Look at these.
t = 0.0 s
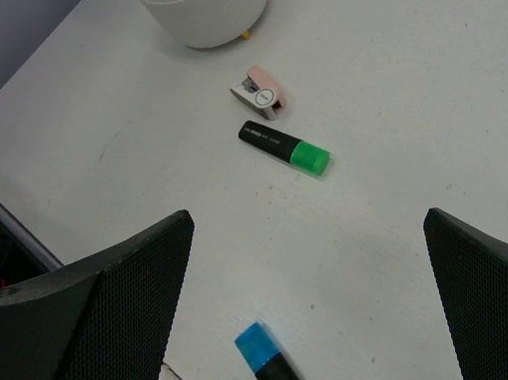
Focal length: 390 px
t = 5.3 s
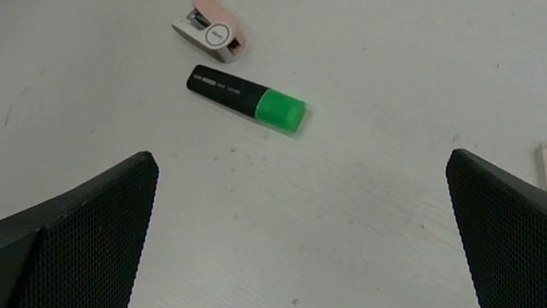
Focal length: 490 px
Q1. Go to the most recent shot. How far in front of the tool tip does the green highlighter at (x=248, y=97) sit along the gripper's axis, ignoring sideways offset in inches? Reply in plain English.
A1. 6.5 in more.

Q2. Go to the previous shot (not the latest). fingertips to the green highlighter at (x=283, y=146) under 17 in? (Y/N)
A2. Y.

